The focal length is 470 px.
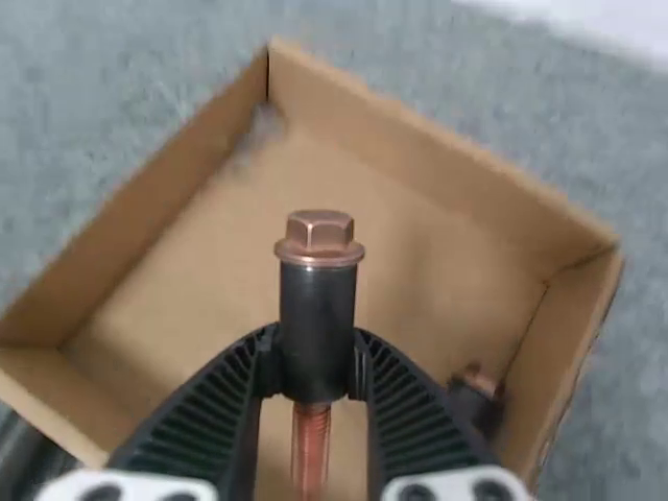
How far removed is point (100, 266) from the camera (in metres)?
0.191

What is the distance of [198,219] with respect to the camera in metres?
0.219

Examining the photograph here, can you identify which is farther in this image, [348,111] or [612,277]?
[348,111]

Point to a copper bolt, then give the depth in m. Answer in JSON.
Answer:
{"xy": [318, 242], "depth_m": 0.107}

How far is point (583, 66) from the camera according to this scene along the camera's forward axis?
0.284 metres

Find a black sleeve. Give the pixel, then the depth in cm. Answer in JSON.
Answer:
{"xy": [314, 313], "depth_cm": 10.9}

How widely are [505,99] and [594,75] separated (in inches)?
2.22

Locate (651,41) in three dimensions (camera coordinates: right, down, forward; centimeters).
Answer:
(18.2, -12.4, 27.8)

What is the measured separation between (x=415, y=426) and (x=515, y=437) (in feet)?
0.320

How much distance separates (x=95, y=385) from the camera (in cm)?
18.6

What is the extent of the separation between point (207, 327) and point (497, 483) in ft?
0.494

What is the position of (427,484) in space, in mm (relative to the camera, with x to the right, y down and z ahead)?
(13, 37, 75)

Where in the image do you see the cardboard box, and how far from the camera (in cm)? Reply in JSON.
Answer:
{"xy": [437, 168], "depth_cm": 21.3}

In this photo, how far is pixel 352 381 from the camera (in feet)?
0.385

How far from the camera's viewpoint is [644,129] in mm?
273

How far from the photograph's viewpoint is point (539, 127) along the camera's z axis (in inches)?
10.68

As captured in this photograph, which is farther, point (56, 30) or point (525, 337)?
point (56, 30)

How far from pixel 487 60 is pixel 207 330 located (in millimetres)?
228

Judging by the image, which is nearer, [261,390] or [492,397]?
[261,390]

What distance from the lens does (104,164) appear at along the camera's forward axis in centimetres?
23.0
